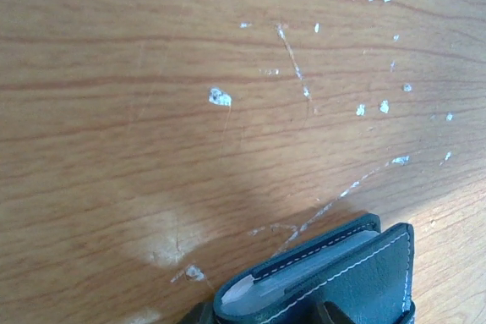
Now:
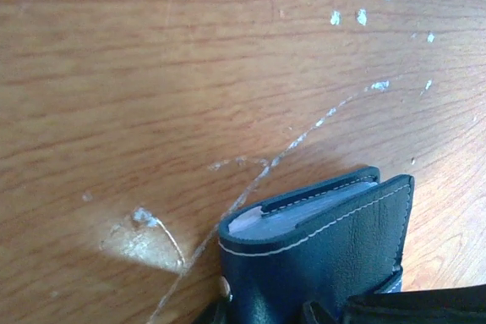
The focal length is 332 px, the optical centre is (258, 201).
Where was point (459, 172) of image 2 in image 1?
[481, 232]
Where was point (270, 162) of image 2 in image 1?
[299, 227]
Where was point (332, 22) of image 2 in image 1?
[358, 113]
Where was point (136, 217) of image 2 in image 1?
[188, 273]
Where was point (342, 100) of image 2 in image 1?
[365, 174]
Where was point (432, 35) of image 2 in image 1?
[451, 115]
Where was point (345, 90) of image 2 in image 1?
[367, 166]
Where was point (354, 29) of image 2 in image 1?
[377, 117]
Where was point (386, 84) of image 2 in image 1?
[406, 158]
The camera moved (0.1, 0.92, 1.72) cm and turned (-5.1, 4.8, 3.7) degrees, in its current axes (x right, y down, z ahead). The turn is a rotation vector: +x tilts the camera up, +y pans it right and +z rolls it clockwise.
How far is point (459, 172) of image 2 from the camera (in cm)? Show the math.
In image 1: (481, 232)
Lens distortion: small
Corrected for the turn = (481, 232) rotated by (5.1, -4.8, -3.7) degrees = (443, 189)
Parallax in y = 189 - 172 = 17 px
Pixels from centre = 189 - 201 = -12 px
Depth = (focal length · move down - pixels from centre · move ahead) / parallax = (332 · 0.92 - (-12) · 1.72) / 17 = (305.44 - (-20.64)) / 17 = 326.08 / 17 = 19.2 cm
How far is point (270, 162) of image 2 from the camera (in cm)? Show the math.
In image 1: (299, 227)
Lens distortion: small
Corrected for the turn = (299, 227) rotated by (5.1, -4.8, -3.7) degrees = (272, 196)
Parallax in y = 196 - 162 = 34 px
Pixels from centre = 196 - 201 = -5 px
Depth = (focal length · move down - pixels from centre · move ahead) / parallax = (332 · 0.92 - (-5) · 1.72) / 34 = (305.44 - (-8.6)) / 34 = 314.04 / 34 = 9.2 cm
